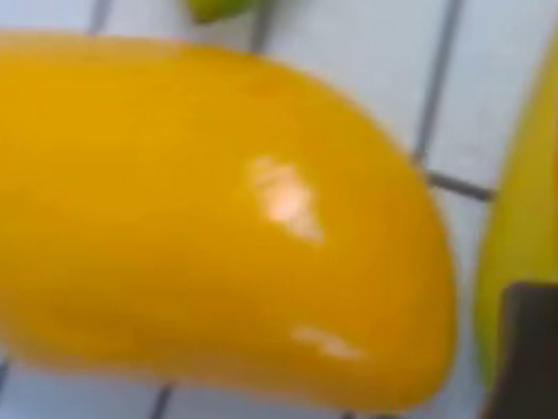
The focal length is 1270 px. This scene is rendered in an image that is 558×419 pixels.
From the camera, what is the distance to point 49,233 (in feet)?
0.70

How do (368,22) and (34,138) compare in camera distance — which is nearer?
(34,138)

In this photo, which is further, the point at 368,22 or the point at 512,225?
the point at 368,22

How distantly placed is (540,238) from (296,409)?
75 millimetres

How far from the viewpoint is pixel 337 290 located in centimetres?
19.6

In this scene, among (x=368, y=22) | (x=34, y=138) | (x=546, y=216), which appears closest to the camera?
(x=546, y=216)

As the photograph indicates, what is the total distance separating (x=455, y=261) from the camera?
0.750 feet

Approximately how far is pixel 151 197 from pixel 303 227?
2.5 centimetres

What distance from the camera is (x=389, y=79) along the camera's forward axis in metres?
0.23

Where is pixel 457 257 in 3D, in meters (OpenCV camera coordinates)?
(0.032, 0.009, 0.229)

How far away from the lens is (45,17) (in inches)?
10.86

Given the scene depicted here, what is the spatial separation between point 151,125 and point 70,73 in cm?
2.1

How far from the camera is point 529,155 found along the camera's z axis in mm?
195

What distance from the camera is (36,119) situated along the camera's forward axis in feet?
0.71

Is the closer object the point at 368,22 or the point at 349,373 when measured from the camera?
the point at 349,373

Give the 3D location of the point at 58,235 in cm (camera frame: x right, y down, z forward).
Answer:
(-3.5, 0.4, 21.1)

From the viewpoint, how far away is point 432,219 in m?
0.21

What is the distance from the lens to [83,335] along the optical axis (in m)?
0.22

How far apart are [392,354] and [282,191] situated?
0.100ft

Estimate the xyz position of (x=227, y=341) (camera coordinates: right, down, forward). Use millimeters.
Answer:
(-8, 21, 205)

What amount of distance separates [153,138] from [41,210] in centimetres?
2.2

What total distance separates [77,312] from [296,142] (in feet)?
0.15

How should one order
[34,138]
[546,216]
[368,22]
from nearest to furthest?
[546,216] → [34,138] → [368,22]
